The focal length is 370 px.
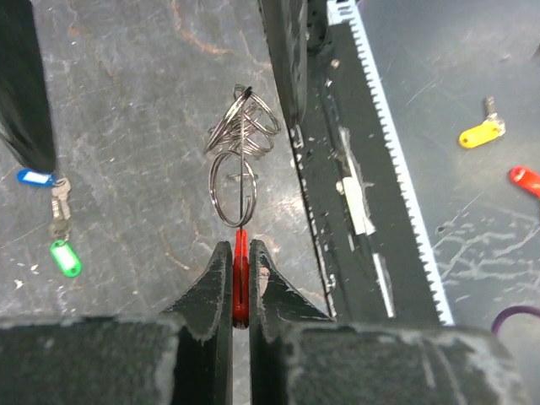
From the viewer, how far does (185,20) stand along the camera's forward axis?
50.4cm

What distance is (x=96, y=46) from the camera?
19.36 inches

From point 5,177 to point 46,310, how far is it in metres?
0.180

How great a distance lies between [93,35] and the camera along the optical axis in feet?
1.629

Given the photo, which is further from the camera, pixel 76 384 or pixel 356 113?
pixel 356 113

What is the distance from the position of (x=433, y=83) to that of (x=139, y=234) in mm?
417

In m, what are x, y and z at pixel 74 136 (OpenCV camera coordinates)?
(-0.254, -0.086, 0.458)

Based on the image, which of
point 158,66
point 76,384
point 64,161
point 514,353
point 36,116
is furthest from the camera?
point 158,66

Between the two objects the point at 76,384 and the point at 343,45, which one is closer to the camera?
the point at 76,384

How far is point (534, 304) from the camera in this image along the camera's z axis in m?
0.416

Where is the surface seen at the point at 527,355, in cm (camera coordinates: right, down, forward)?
(27.4, 16.4, 40.4)

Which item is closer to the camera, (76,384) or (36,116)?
(76,384)

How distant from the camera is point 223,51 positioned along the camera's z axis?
19.38 inches

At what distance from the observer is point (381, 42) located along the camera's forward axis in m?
0.497

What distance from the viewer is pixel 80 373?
0.030 m

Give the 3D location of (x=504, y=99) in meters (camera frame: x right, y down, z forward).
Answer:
(0.297, -0.130, 0.478)

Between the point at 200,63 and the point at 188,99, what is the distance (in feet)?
0.181

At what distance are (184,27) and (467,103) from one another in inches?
15.29

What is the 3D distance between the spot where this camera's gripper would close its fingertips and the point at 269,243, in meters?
0.282

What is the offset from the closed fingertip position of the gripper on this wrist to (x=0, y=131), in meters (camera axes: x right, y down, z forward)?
(-0.064, -0.039, -0.052)

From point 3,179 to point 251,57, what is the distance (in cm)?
35.8

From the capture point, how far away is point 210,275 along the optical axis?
10.6 centimetres

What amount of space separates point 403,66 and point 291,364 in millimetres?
523

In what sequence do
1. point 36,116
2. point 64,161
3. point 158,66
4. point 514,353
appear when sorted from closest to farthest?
point 36,116, point 514,353, point 64,161, point 158,66

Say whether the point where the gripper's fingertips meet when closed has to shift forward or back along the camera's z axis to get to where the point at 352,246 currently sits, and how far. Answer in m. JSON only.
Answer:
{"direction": "forward", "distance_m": 0.281}

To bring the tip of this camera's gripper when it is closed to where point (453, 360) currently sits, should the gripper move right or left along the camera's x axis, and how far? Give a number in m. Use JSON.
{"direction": "right", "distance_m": 0.027}

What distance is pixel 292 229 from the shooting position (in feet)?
1.423
